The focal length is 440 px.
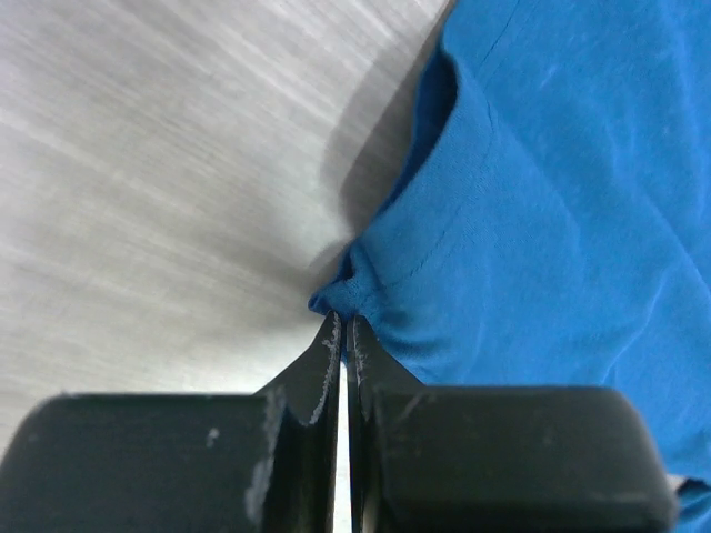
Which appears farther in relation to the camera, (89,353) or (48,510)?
(89,353)

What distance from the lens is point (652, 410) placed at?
26.9 centimetres

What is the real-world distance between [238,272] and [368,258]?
0.142 feet

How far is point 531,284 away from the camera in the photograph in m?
0.187

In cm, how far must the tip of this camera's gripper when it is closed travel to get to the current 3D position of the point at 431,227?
4.5

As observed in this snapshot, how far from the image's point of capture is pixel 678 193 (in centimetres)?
20.7

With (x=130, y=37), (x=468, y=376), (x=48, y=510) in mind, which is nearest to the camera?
(x=48, y=510)

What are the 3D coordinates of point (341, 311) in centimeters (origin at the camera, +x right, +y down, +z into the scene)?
(-0.5, 1.4, 14.9)

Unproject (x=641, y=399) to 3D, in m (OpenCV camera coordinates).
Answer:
(0.172, 0.079, 0.260)

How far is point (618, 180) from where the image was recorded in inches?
7.33

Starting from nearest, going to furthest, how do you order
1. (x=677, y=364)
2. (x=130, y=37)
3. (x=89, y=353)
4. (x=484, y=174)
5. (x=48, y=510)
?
1. (x=48, y=510)
2. (x=130, y=37)
3. (x=89, y=353)
4. (x=484, y=174)
5. (x=677, y=364)

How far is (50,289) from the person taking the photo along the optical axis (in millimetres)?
118

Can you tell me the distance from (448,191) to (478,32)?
0.172ft

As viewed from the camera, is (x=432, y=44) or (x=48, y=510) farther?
(x=432, y=44)

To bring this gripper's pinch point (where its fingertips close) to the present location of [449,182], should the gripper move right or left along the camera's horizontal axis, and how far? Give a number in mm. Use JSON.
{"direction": "right", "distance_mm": 36}

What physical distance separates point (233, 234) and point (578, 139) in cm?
13.7

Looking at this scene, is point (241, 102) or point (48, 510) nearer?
point (48, 510)

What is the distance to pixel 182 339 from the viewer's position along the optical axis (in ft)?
0.450

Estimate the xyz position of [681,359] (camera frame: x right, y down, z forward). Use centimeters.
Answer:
(19.7, 5.5, 26.1)

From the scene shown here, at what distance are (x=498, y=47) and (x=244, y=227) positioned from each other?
0.105 metres

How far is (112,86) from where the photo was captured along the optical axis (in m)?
0.108

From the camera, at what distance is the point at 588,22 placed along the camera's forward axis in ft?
0.515

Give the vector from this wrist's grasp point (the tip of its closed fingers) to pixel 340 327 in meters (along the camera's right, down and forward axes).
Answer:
(-0.001, -0.001, -0.019)

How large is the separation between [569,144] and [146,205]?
15.5 centimetres

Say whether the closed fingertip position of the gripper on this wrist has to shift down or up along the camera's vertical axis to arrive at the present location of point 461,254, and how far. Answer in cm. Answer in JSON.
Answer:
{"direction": "up", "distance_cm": 2.3}

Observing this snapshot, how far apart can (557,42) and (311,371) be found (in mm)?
146

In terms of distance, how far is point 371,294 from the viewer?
15.3 centimetres
